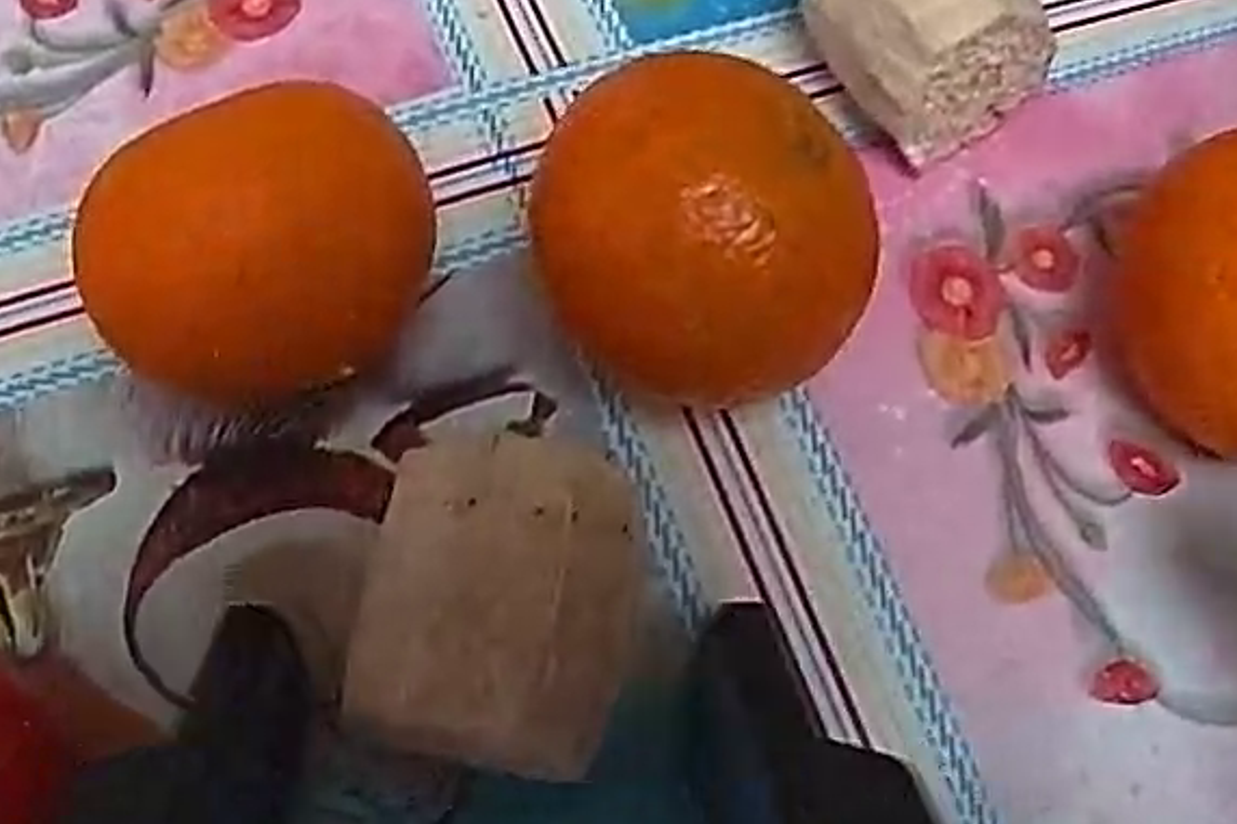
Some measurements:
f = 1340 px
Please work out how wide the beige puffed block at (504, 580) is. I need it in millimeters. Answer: Roughly 24 millimeters
